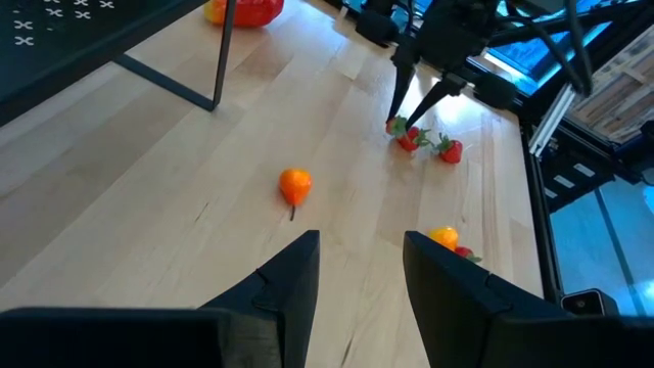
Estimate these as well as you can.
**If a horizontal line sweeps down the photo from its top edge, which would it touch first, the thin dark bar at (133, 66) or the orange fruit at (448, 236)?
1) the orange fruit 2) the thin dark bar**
2

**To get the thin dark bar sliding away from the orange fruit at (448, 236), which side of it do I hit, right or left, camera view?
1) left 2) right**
2

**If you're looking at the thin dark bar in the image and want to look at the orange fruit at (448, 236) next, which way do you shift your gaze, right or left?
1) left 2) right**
2

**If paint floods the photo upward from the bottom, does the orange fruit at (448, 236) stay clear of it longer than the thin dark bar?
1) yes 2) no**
2

